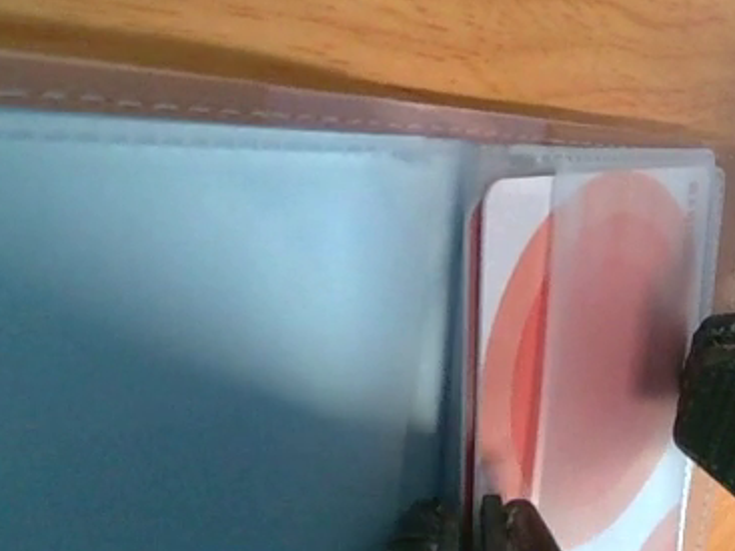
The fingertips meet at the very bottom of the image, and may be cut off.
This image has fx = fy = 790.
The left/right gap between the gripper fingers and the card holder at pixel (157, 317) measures 3cm to the left.
